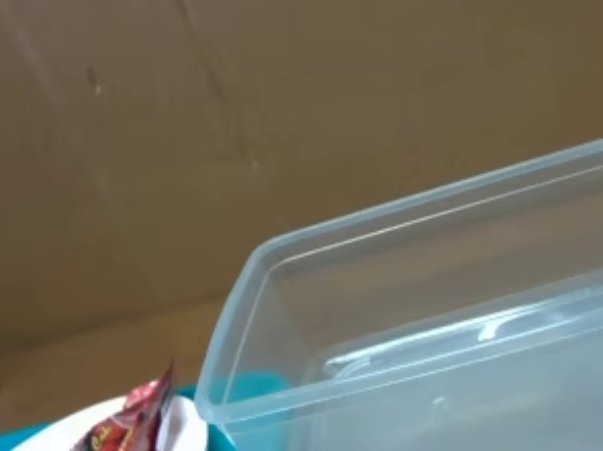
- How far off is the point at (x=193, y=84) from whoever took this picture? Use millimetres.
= 594
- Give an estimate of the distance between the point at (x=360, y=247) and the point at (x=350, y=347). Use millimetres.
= 79
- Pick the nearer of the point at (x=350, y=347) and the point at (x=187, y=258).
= point at (x=350, y=347)
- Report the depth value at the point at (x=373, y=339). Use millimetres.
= 461
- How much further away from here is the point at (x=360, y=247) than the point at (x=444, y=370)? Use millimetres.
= 173
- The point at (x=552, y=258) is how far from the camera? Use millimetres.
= 427
